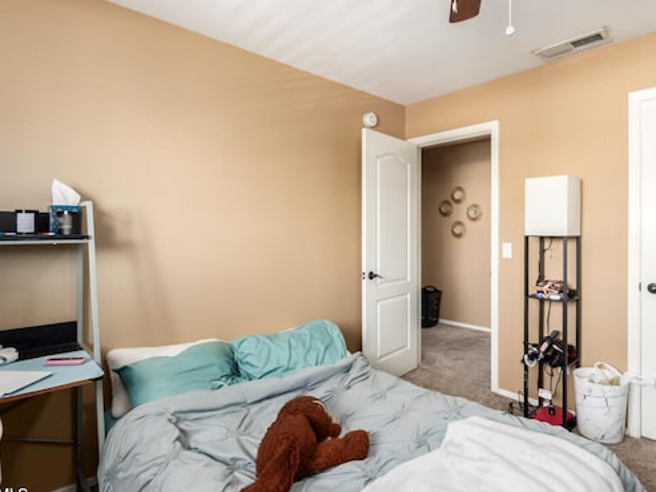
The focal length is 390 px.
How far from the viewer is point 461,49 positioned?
257cm

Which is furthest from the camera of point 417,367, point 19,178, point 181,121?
point 417,367

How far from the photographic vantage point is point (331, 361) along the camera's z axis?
2.42 metres

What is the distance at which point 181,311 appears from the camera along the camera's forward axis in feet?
8.11

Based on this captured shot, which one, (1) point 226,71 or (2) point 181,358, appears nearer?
(2) point 181,358

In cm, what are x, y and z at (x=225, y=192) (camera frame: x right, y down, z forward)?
(-67, -36, 264)

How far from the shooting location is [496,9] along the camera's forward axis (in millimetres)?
2064

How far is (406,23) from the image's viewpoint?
2249 millimetres

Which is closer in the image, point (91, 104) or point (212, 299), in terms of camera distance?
point (91, 104)

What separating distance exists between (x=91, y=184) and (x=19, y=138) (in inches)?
13.6

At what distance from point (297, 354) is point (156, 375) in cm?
76

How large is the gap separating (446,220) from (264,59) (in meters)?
3.66

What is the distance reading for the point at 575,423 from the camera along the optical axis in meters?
2.58

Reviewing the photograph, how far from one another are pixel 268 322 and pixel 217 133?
1.35m

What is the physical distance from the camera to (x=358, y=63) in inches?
112

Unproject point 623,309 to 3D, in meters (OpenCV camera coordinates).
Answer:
(1.99, 0.42, 2.44)

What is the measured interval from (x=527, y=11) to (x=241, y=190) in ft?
6.79

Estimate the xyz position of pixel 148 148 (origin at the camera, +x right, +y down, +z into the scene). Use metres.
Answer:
(-1.03, -0.57, 2.33)

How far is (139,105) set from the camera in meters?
2.29

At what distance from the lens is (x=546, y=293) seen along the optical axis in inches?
103

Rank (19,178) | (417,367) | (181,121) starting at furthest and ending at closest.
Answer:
(417,367)
(181,121)
(19,178)

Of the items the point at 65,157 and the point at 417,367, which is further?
the point at 417,367

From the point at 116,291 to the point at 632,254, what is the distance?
3168 millimetres
